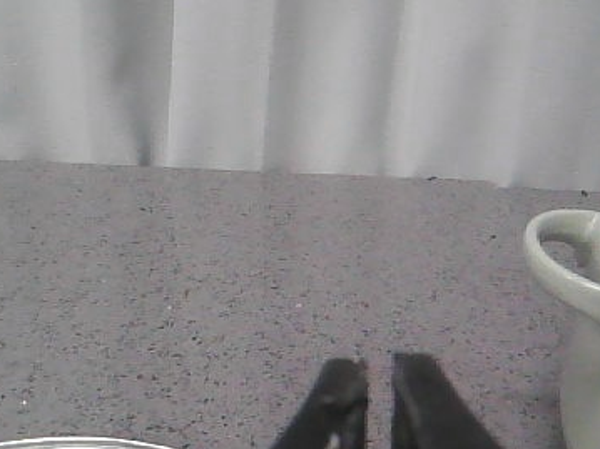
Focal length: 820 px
The point at (229, 261): less than 30 cm from camera? (Y/N)
N
Estimate how far the point at (206, 99) lies from the point at (25, 167) in the physical scene. [centimeters] Round it.
~15 cm
Nearer to camera: the point at (157, 351), or the point at (425, 176)?
The point at (157, 351)
Find out if the point at (206, 99) is farther than 83 cm from the camera
(Y/N)
N
From where this photo was taken, how far away is the point at (373, 110) (centimeters)? Round it.
~67 cm
